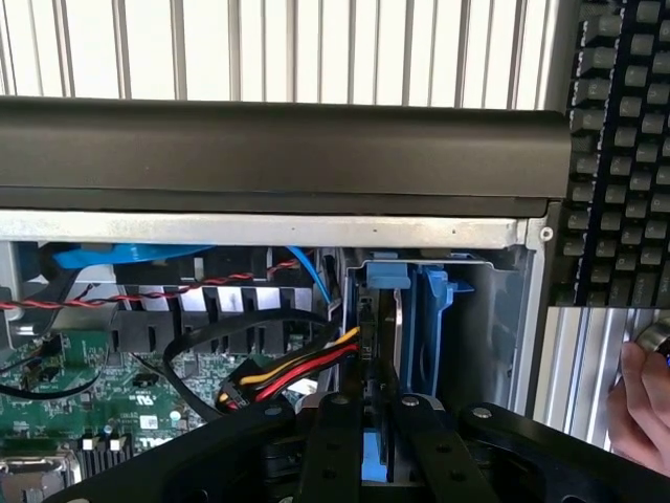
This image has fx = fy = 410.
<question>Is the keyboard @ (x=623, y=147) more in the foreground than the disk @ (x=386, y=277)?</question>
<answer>no</answer>
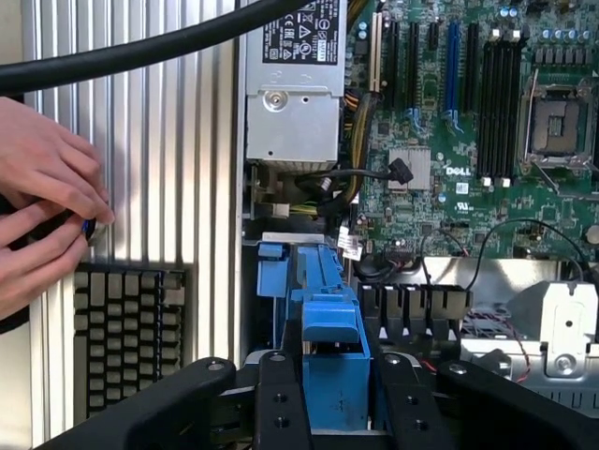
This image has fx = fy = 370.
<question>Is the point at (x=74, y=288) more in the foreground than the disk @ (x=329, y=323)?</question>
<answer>no</answer>
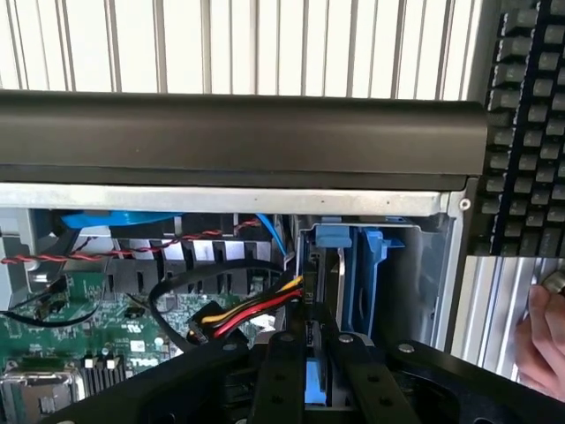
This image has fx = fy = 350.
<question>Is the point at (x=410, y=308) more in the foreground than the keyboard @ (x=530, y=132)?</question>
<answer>yes</answer>
